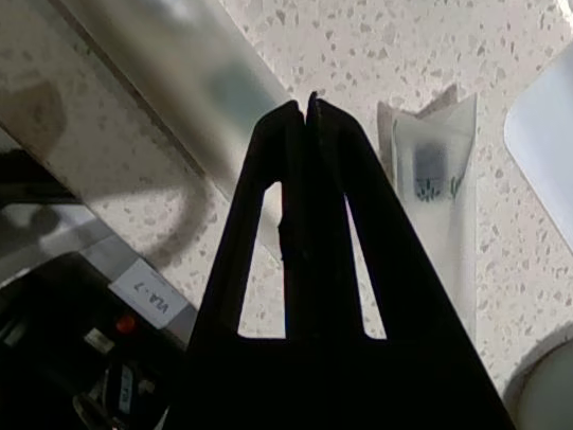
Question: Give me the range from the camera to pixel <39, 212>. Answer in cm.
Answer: The depth is 85.2 cm.

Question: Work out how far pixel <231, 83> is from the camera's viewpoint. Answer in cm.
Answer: Its depth is about 20.8 cm.

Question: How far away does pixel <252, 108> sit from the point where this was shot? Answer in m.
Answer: Estimated at 0.213 m.

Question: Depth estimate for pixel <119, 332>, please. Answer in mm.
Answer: That's 959 mm.

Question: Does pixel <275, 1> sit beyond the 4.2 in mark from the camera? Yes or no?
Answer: Yes

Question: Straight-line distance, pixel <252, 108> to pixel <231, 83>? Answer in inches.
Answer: It's about 0.4 in.

